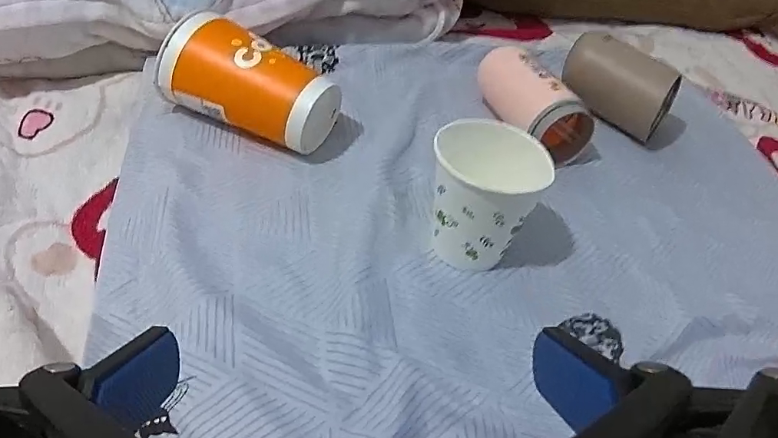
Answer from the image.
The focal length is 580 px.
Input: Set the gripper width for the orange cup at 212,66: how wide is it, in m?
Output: 0.070m
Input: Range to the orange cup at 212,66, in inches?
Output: 16.8in
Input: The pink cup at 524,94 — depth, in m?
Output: 0.450m
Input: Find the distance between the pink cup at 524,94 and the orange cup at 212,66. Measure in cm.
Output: 25.1cm
